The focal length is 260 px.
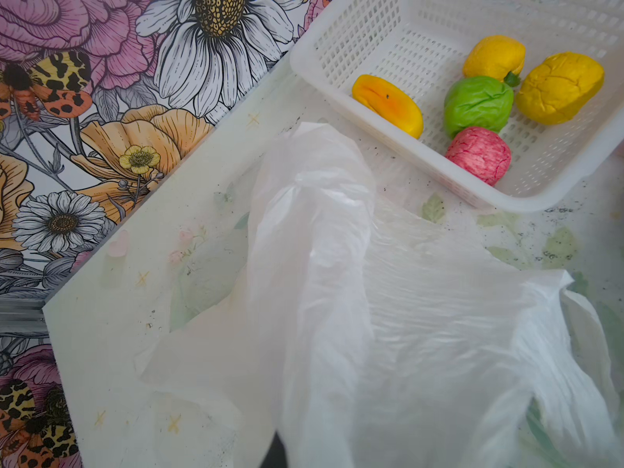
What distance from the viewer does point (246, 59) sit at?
48.8 cm

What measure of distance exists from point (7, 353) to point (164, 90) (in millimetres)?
507

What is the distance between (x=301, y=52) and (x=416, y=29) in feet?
0.707

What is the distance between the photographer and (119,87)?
1.291ft

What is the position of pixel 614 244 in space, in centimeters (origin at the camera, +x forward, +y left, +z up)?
(28.8, -33.0, -1.1)

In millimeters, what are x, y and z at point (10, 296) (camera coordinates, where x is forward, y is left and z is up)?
(492, 561, -109)

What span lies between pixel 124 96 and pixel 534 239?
60.0 cm

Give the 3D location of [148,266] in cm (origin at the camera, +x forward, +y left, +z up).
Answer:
(46.4, 28.8, -5.3)

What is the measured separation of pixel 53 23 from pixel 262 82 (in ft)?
0.964

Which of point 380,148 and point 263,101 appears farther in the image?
point 263,101

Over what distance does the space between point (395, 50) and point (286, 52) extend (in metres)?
0.228

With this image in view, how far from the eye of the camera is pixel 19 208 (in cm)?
41.1

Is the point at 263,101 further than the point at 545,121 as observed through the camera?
Yes

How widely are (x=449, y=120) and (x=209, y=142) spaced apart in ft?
1.355

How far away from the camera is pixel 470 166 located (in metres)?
0.288

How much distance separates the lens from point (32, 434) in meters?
0.418

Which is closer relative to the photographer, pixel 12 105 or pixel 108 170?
pixel 12 105

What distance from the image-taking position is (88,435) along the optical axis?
1.332 feet

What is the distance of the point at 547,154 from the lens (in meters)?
0.297

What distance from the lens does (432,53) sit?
408mm

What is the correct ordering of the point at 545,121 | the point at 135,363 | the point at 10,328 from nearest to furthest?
the point at 545,121
the point at 135,363
the point at 10,328

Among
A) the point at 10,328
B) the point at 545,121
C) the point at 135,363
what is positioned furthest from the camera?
the point at 10,328

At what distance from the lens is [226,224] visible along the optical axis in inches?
17.33
